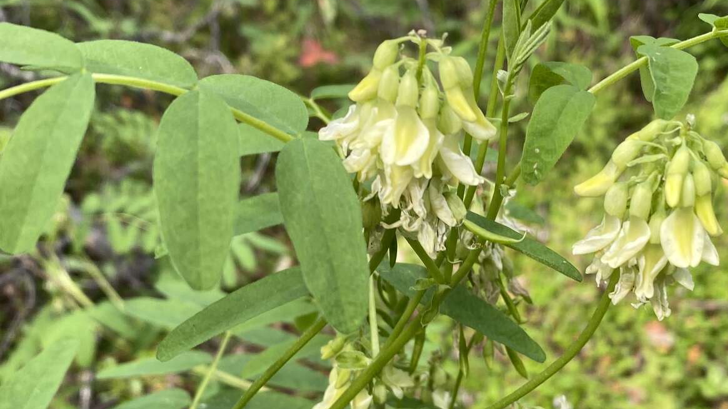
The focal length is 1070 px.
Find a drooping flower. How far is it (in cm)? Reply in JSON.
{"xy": [655, 212], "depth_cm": 18.2}
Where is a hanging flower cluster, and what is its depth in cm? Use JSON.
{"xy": [414, 136], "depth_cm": 17.3}
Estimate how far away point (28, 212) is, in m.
0.175
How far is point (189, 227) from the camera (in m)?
0.172
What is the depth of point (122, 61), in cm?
18.9
